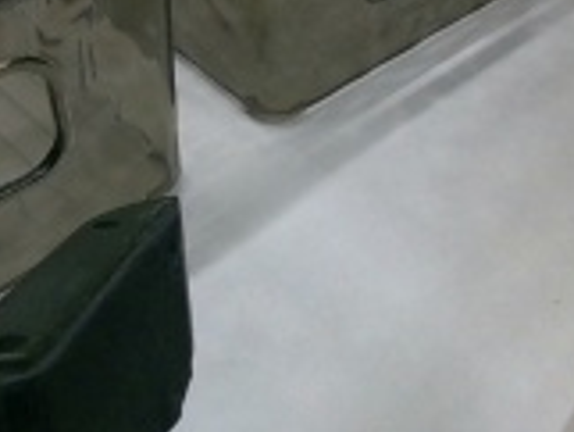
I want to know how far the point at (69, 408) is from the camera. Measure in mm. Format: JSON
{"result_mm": 70}

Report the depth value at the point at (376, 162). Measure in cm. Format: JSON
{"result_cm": 22.8}

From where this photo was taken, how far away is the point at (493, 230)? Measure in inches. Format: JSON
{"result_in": 8.4}

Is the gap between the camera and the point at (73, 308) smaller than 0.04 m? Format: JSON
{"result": false}

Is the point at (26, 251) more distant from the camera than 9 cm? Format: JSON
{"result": true}

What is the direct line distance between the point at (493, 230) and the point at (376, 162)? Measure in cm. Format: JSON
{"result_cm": 4.0}

